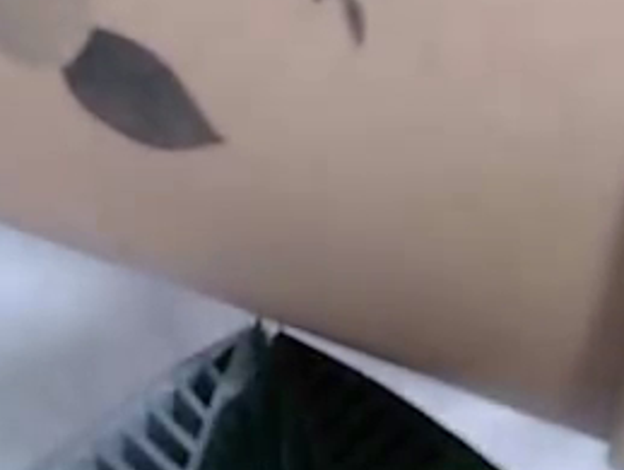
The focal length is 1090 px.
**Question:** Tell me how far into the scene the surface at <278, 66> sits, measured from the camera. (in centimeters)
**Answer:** 8.7

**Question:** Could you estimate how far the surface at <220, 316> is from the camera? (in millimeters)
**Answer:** 138

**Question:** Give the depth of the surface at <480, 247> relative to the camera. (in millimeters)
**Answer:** 85

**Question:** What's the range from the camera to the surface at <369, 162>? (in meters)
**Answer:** 0.086

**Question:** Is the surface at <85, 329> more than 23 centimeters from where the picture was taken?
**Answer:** no

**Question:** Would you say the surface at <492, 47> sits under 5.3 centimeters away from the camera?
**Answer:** no

